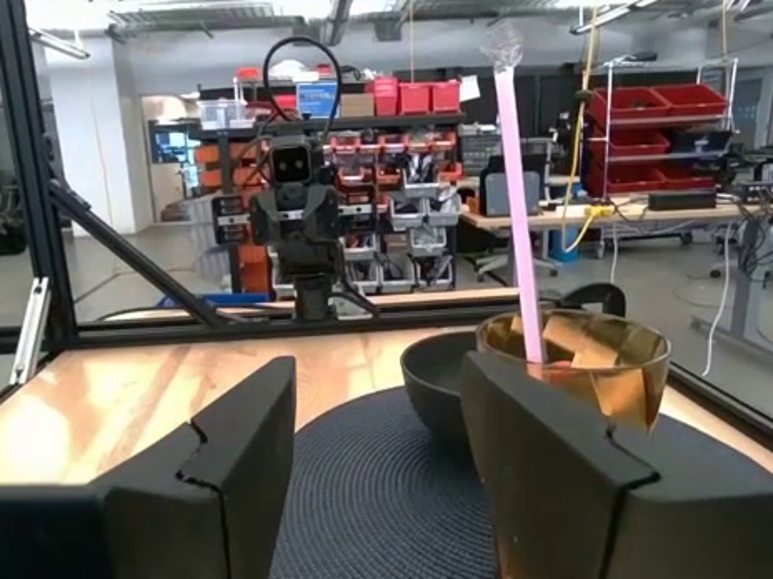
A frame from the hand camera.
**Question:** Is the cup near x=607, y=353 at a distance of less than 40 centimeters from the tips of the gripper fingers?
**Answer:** Yes.

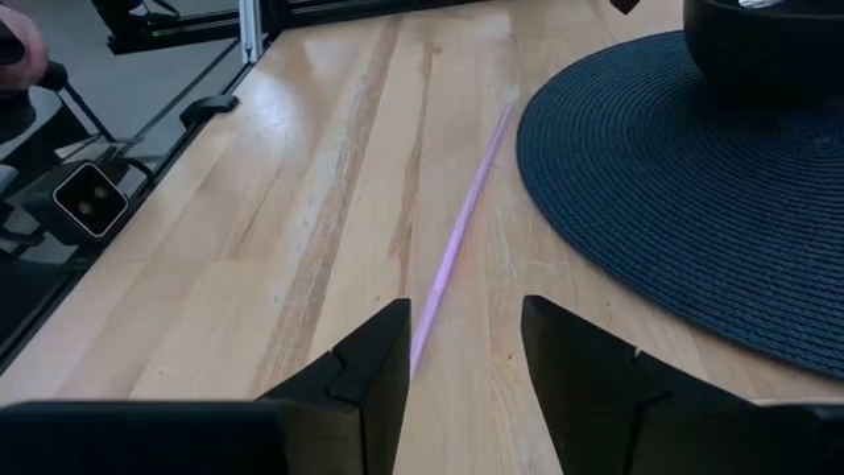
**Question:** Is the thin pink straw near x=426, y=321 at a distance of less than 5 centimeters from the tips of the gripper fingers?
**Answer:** No.

